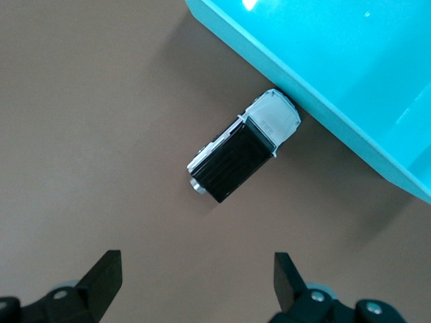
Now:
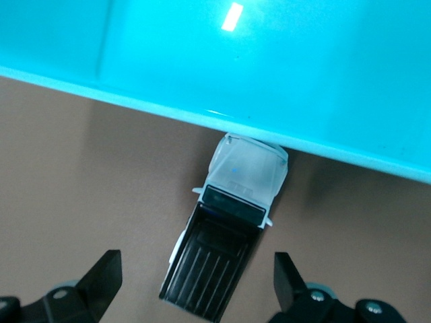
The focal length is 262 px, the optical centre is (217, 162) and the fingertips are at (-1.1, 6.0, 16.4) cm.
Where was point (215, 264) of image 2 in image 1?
[236, 164]
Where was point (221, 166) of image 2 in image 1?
[261, 109]
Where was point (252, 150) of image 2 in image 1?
[283, 107]
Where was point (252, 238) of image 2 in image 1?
[264, 159]
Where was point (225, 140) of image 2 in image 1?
[269, 94]
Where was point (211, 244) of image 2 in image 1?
[240, 152]
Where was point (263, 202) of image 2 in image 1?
[276, 141]
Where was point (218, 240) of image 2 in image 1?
[245, 151]
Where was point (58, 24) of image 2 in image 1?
out of view
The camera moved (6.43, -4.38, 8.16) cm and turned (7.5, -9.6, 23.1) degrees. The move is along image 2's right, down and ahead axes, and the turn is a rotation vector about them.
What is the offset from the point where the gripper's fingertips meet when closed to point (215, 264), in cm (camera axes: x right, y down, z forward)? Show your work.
Match in image 1: (236, 164)
Lens distortion: small
Without the rotation = (236, 164) rotated by (-7.5, 9.6, -23.1) degrees = (286, 181)
Parallax in y = 181 - 264 = -83 px
Pixels from centre = 181 - 162 = 19 px
Depth = (focal length × move down - pixels from centre × move ahead) / parallax = (262 × (-4.38) - 19 × 8.16) / (-83) = (-1147.56 - 155.04) / (-83) = -1302.6 / (-83) = 15.7 cm
Right of the camera = (x - centre x) × depth / focal length = (215 - 217) × 15.7 / 262 = -0.1 cm
Down from the camera = (y - centre y) × depth / focal length = (264 - 162) × 15.7 / 262 = 6.1 cm
From the fingertips = (right, down, depth) - fingertips = (-0.1, 6.1, 15.7) - (-1.1, 6.0, 16.4) = (1.0, 0.1, -0.7) cm
Between the fingers? yes
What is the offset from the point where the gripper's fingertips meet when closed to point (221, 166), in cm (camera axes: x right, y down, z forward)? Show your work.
Match in image 1: (261, 109)
Lens distortion: small
Without the rotation = (261, 109) rotated by (-7.5, 9.6, -23.1) degrees = (287, 120)
Parallax in x = 287 - 221 = 66 px
Pixels from centre = 287 - 217 = 70 px
Depth = (focal length × move right - pixels from centre × move ahead) / parallax = (262 × 6.43 - 70 × 8.16) / 66 = (1684.66 - 571.2) / 66 = 1113.46 / 66 = 16.9 cm
Right of the camera = (x - centre x) × depth / focal length = (221 - 217) × 16.9 / 262 = 0.3 cm
Down from the camera = (y - centre y) × depth / focal length = (166 - 162) × 16.9 / 262 = 0.3 cm
From the fingertips = (right, down, depth) - fingertips = (0.3, 0.3, 16.9) - (-1.1, 6.0, 16.4) = (1.4, -5.7, 0.5) cm
Between the fingers? no
